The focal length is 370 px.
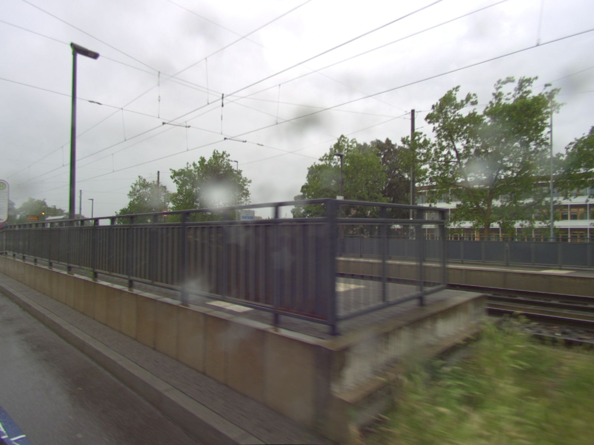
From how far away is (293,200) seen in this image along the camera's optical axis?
4604cm

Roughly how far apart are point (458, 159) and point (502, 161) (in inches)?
117

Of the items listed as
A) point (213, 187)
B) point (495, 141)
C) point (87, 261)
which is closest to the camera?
point (87, 261)

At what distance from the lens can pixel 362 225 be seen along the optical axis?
39471mm

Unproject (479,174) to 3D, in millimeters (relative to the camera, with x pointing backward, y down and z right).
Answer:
(-27322, -3348, 13195)

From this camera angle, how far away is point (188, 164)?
165 ft

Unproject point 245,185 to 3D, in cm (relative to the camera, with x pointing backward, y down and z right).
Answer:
(-4835, -466, -682)

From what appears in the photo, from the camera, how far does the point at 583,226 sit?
67.5 metres

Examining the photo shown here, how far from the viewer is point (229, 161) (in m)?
51.4

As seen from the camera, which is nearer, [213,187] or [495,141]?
[495,141]

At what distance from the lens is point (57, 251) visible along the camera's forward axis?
24.1 ft

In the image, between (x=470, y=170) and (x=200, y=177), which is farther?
(x=200, y=177)

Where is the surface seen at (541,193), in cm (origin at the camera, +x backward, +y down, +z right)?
(-2637, -195, 1689)

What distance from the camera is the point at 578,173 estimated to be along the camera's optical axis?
77.9ft

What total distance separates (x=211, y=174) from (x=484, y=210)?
1446 inches

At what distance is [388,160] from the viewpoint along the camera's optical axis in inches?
1575

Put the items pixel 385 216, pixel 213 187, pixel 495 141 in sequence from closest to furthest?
pixel 495 141 → pixel 385 216 → pixel 213 187

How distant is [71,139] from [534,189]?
28.8 metres

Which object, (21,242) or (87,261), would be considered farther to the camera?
(21,242)

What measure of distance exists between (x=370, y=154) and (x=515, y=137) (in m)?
12.5

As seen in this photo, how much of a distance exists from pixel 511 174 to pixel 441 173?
6.44 m

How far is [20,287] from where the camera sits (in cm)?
806

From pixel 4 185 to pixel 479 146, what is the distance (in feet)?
99.8
